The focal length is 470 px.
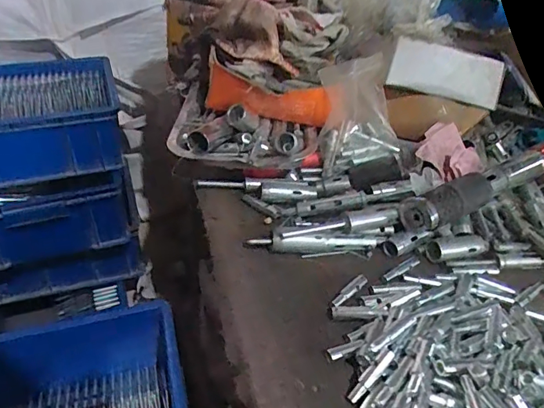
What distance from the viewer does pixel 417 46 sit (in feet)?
1.871

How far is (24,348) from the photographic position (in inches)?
25.44

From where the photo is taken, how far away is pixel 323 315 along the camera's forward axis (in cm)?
43.3

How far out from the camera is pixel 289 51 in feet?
1.853

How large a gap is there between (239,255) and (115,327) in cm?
28.8

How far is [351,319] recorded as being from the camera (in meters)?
0.425

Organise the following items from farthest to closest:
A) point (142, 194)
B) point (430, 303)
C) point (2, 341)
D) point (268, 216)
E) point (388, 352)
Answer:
point (142, 194) > point (2, 341) > point (268, 216) > point (430, 303) > point (388, 352)

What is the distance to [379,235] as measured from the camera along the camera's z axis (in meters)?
0.521

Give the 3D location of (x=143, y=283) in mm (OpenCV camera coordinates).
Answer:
(-287, 177, 1039)

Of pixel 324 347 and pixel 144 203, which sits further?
pixel 144 203

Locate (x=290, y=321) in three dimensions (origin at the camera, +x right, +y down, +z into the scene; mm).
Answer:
(17, 109, 428)

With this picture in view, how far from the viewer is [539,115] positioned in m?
0.651

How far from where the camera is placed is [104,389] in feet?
2.225

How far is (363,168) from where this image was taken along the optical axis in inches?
22.62

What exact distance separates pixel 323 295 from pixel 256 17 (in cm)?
34.6

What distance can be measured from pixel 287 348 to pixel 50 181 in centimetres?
59.2

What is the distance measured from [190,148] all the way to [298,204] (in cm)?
14.2

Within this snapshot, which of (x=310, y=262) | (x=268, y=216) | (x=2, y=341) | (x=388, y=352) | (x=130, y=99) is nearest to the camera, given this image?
(x=388, y=352)

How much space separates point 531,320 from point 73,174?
72.4 centimetres

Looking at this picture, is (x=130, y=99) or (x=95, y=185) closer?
(x=95, y=185)

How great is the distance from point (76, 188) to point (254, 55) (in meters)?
0.435

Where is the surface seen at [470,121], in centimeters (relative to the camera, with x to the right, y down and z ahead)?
(26.2, -10.9, 61.3)

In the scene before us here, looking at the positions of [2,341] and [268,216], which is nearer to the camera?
[268,216]
